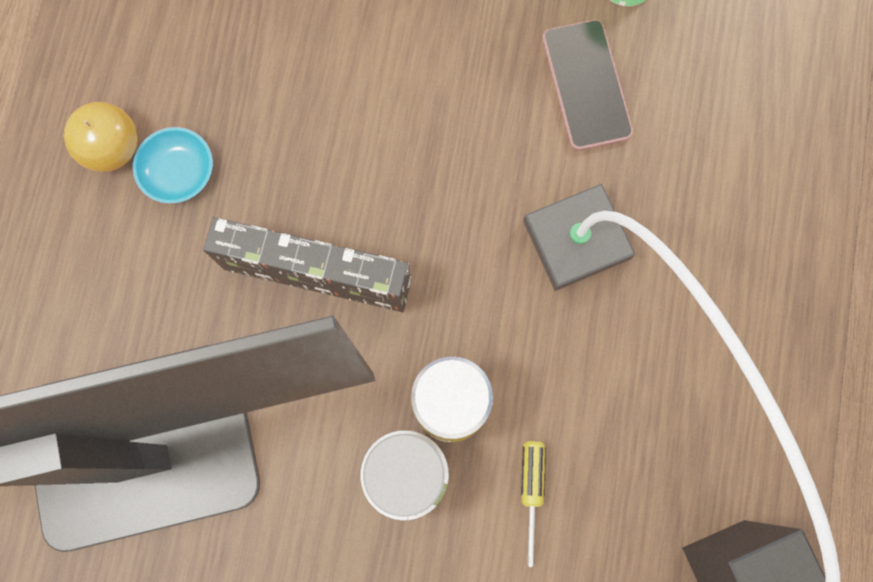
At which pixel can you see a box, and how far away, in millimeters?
[308, 264], 871 millimeters

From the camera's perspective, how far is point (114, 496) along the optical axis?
907 millimetres

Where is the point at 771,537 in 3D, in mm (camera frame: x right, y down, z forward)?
(286, 211, 776)

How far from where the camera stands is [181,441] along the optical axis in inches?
36.11

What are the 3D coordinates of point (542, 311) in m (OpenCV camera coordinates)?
(0.111, 0.021, 0.951)

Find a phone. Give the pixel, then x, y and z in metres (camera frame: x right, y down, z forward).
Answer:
[587, 85], at (0.164, -0.224, 0.991)

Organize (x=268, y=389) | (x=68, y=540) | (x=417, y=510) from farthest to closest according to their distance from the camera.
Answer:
(x=68, y=540) > (x=417, y=510) > (x=268, y=389)

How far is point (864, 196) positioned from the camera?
5.556 ft

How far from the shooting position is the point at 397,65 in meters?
1.006

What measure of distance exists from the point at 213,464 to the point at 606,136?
53.4 cm

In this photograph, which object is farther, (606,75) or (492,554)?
(606,75)

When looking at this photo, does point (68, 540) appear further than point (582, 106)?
No

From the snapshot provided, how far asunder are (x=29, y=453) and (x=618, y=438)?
1.807ft

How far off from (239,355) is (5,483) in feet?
0.825

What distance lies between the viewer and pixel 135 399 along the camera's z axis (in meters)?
0.598

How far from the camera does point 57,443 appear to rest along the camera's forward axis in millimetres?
652

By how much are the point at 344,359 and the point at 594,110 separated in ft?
1.567

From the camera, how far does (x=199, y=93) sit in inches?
39.42

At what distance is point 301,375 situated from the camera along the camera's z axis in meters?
0.674
